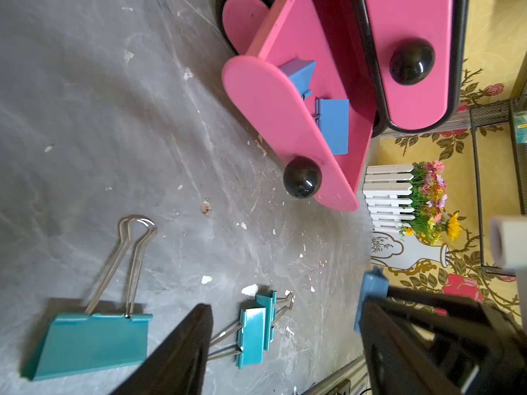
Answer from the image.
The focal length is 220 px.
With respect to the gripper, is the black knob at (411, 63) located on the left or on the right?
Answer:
Right.
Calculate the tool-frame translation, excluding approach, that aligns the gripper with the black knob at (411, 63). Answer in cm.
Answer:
9.7 cm right / 9.4 cm up.
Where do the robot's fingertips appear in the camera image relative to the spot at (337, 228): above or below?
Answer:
Below.
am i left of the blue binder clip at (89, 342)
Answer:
Nope.
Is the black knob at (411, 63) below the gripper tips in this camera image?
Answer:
Nope.
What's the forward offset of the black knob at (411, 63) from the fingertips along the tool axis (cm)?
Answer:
Roughly 12.5 cm.
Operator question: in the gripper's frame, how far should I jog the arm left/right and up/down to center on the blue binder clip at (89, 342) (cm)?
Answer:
10.3 cm left / 3.2 cm down.
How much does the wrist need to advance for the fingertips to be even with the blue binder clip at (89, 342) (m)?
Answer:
Roughly 0.008 m.
